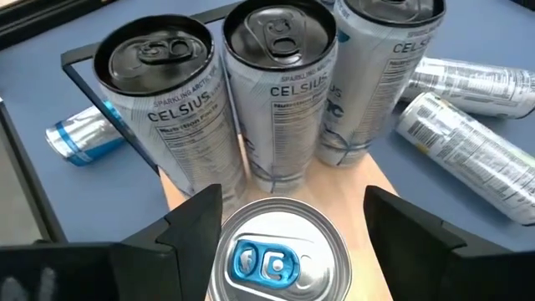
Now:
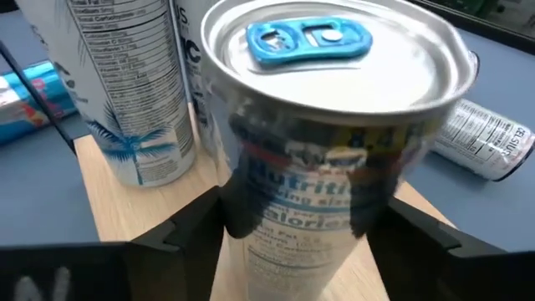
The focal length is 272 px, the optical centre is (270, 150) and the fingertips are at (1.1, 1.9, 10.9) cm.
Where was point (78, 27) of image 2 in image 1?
[162, 137]
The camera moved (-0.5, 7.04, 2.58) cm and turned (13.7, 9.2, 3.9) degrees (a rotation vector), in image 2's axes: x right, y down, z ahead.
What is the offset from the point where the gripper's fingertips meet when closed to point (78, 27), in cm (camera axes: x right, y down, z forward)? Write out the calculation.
Match in image 1: (162, 137)
Lens distortion: small
With the camera's turn undone = (162, 137) rotated by (-13.7, -9.2, -3.9) degrees = (106, 214)
Parallax in y = 214 - 27 = 187 px
Pixels from centre = 214 - 150 = 64 px
Depth = (focal length × move down - pixels from centre × move ahead) / parallax = (272 × 7.04 - 64 × 2.58) / 187 = (1914.88 - 165.12) / 187 = 1749.76 / 187 = 9.4 cm
Right of the camera ≈ -6.8 cm
Down from the camera ≈ -4.3 cm
Offset = (right, down, depth) - fingertips = (-6.8, -4.3, 9.4) - (1.1, 1.9, 10.9) = (-7.9, -6.2, -1.5) cm
Between the fingers? no
